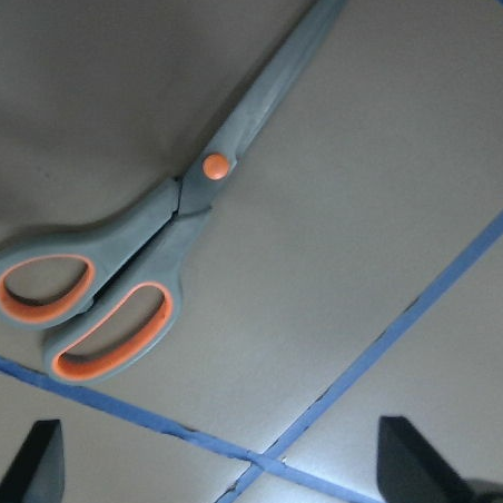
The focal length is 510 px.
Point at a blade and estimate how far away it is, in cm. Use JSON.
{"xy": [264, 96], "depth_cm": 19.2}
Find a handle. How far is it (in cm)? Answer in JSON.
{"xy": [155, 268], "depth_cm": 21.6}
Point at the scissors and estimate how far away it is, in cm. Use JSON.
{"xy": [132, 254], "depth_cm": 21.2}
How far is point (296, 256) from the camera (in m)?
0.230
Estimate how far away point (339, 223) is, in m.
0.223
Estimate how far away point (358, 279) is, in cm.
23.9
